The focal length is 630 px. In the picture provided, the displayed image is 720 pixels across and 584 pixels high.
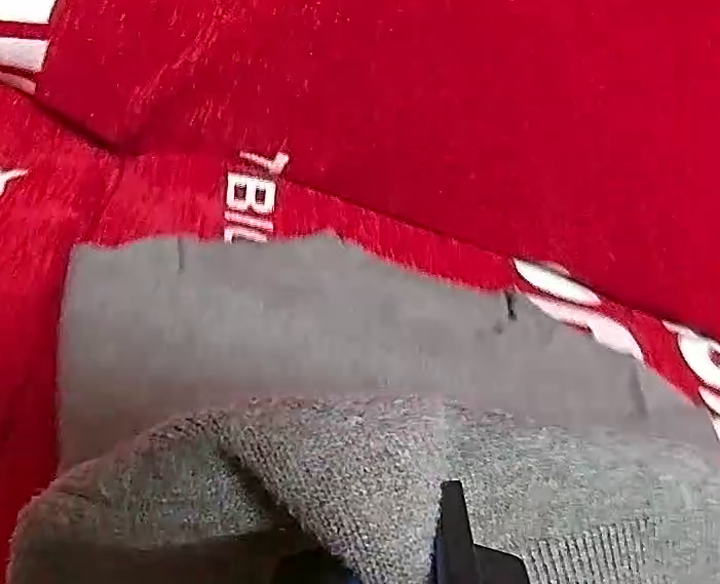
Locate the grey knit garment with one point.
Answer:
[498,510]

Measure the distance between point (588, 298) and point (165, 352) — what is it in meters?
0.367

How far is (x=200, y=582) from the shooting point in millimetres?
112

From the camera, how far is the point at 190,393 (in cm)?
27.8

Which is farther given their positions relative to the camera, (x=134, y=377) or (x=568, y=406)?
(x=568, y=406)

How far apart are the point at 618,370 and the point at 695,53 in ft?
0.787

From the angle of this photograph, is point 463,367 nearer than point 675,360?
Yes

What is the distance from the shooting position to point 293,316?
0.344 meters

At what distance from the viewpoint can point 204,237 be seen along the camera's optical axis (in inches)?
15.13

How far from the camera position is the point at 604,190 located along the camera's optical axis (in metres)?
0.435

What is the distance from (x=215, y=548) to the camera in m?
0.115

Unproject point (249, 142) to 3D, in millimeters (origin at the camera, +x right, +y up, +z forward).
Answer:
(-75, 101, 415)

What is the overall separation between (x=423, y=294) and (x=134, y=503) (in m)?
0.312

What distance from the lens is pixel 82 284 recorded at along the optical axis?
30.0 centimetres

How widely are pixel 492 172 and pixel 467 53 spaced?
91 millimetres

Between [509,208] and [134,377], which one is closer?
[134,377]

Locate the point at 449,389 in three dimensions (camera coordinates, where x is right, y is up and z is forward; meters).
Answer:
(0.051, -0.055, 0.356)

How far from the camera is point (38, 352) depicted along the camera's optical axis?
0.296 metres
